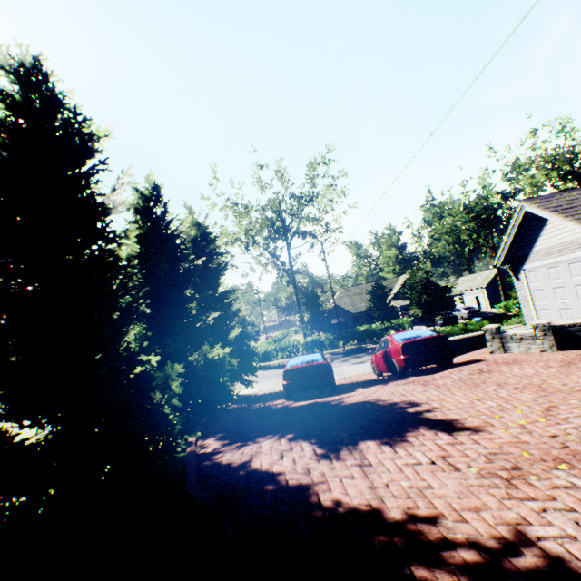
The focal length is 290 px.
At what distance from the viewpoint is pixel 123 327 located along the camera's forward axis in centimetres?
688

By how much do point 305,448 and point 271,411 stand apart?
4.13 m

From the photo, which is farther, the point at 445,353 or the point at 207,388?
the point at 207,388

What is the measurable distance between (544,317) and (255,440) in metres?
14.7

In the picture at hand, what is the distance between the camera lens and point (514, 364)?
802 centimetres

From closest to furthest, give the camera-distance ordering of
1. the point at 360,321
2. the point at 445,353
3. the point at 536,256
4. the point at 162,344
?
the point at 445,353 < the point at 162,344 < the point at 536,256 < the point at 360,321

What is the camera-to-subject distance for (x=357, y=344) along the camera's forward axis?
3266 centimetres

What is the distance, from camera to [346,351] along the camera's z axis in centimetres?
2947

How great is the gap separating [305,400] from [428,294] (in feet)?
50.3

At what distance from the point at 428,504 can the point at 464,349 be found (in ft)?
43.5

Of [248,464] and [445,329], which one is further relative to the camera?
[445,329]

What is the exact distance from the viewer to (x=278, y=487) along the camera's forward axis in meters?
4.36

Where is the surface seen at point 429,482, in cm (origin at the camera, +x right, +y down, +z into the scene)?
(180, 248, 376)

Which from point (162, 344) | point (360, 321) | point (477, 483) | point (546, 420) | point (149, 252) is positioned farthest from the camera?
point (360, 321)

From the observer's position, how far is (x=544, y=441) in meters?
4.12

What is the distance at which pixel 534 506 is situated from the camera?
303 cm

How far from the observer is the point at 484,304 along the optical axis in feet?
145

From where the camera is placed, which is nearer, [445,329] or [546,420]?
[546,420]

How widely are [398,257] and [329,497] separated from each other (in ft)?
259

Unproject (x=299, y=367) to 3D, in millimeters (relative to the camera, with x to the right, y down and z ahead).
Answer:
(311, 2762, 10461)

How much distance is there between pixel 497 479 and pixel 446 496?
27.2 inches

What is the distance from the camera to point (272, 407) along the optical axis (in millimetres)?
10180

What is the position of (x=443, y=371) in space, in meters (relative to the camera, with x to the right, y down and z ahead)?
(4.67, 2.48, 8.88)
